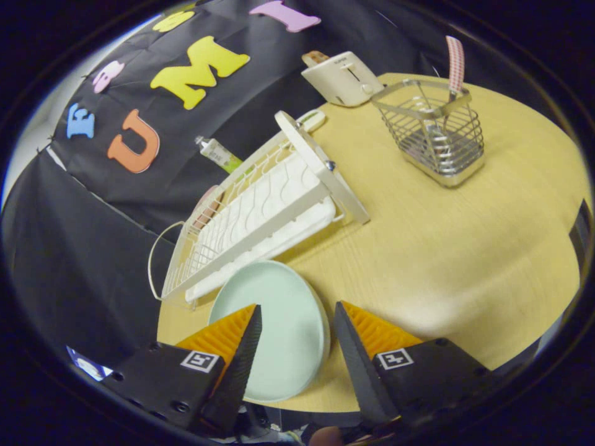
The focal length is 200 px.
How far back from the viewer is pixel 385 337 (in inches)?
3.29

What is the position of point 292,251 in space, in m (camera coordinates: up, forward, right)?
(-0.043, 0.259, -0.007)

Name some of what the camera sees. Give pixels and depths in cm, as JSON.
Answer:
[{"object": "dish rack", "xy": [257, 217], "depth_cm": 36.4}, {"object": "worktop", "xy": [455, 247], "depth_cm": 12.8}, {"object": "pale green plate", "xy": [285, 321], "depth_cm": 19.0}]

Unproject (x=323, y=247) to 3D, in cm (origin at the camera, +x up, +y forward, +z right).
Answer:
(-3.2, 22.9, 3.0)

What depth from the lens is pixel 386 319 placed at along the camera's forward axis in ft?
0.433

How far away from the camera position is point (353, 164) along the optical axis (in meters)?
0.291

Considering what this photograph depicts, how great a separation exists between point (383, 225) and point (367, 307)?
97 mm

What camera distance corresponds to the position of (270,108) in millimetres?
654

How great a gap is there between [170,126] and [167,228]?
68.4cm

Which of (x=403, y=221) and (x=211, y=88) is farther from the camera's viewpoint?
(x=211, y=88)

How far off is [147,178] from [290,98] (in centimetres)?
81.1

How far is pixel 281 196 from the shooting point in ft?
1.163

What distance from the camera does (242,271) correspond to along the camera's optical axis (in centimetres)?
25.5

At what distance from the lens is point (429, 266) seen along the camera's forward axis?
0.137 meters

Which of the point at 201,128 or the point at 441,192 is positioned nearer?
the point at 441,192

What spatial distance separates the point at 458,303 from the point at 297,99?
0.829 m

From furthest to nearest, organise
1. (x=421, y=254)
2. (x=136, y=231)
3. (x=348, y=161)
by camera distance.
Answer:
1. (x=136, y=231)
2. (x=348, y=161)
3. (x=421, y=254)

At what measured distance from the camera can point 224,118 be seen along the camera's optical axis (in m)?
0.661
